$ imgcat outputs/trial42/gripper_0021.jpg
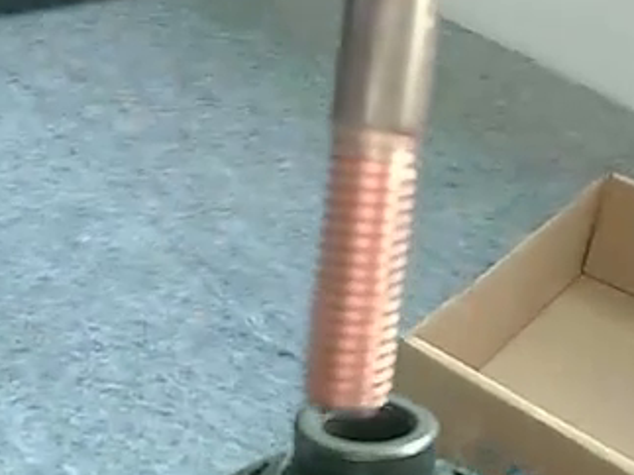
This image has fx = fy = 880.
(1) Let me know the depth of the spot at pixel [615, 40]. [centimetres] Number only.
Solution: 52.6
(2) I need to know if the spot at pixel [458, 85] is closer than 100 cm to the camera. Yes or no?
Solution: Yes
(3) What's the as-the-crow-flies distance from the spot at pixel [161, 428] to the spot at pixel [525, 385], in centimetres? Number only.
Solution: 13.4
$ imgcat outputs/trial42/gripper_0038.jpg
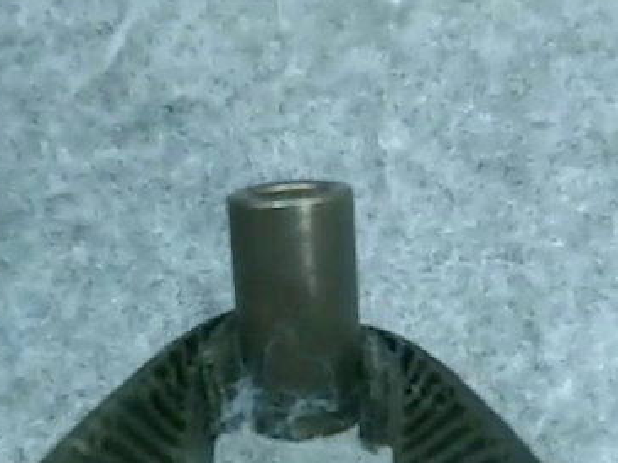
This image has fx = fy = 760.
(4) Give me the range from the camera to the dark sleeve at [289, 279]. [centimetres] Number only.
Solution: 10.3
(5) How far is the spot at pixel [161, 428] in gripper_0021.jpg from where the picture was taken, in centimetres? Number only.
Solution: 31.1
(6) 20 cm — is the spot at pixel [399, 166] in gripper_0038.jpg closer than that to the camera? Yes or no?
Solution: Yes
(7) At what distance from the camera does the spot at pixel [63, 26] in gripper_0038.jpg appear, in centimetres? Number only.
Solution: 15.2
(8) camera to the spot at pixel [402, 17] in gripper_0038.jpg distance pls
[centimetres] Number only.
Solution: 14.6
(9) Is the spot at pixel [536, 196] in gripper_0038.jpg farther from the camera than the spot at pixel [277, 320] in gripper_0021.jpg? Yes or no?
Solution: No
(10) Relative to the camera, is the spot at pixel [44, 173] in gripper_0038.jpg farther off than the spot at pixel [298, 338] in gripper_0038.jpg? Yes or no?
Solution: Yes
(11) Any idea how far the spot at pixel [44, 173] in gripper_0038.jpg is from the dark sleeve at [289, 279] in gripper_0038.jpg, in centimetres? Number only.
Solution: 7.6
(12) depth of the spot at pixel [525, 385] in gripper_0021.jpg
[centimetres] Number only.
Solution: 32.8
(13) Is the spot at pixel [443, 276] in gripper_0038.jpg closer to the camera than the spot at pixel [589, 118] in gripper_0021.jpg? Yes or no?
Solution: Yes
